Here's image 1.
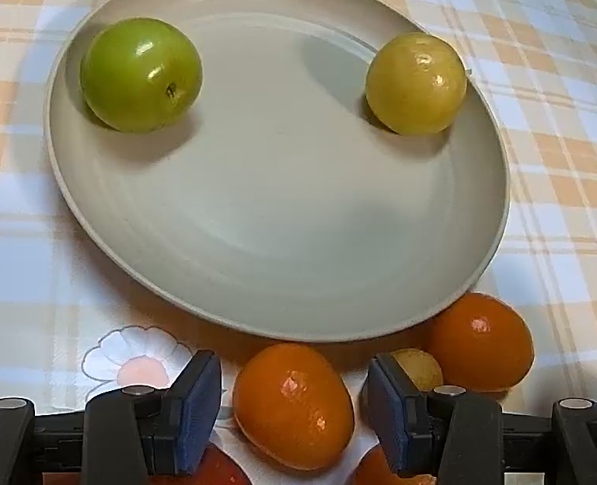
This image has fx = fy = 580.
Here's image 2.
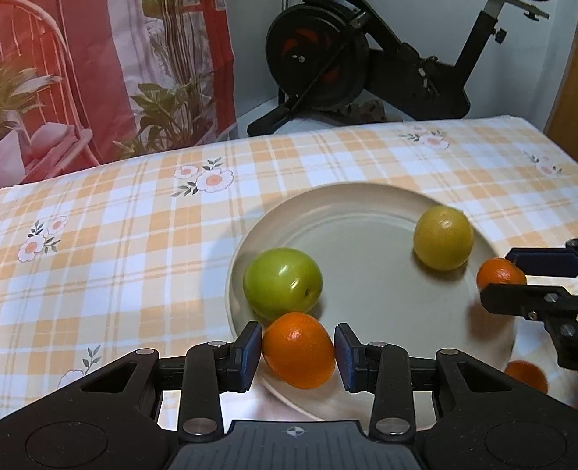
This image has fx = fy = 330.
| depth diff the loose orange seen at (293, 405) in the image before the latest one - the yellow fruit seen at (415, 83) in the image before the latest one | -8.6 cm. |
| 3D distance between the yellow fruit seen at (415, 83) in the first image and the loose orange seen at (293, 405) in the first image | 15.2 cm. |
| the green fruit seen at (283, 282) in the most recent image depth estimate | 18.4 cm. |
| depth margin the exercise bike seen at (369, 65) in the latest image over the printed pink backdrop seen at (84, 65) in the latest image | 63.6 cm. |
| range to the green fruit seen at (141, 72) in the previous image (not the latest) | 20.0 cm. |
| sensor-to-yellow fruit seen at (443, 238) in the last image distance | 20.9 cm. |
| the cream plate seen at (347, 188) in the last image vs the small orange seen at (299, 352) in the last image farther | The cream plate. |
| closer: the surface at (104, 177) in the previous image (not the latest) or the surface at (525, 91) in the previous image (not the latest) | The surface at (104, 177) in the previous image (not the latest). |
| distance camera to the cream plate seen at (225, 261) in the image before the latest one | 21.5 cm. |
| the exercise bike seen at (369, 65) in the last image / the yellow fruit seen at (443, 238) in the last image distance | 110.7 cm. |
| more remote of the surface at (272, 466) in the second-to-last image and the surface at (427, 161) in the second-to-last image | The surface at (427, 161) in the second-to-last image. |
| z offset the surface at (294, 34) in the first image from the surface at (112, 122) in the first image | 6.9 cm. |
